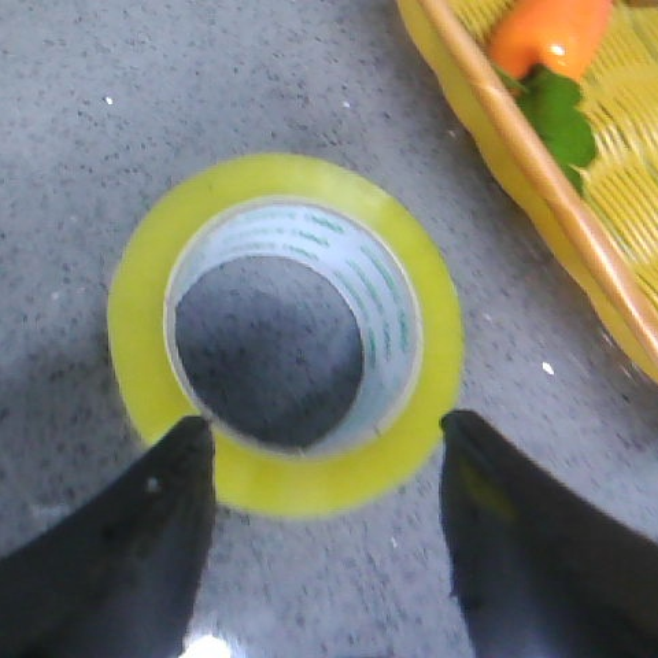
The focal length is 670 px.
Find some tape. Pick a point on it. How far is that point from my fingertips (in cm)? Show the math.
Where the fingertips would meet: at (326, 493), depth ≈ 11.6 cm
Tape: at (298, 209), depth ≈ 21.8 cm
Forward = object depth − fingertip depth = 21.8 − 11.6 = 10.2 cm
Right of the fingertips ≈ -0.9 cm
Down from the fingertips ≈ -6.3 cm
Total distance = √(forward² + right² + down²) = √(10.2² + (-0.9)² + (-6.3)²) = 12.0 cm
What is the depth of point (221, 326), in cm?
24.5
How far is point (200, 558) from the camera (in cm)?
12.0
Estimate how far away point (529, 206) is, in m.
0.251
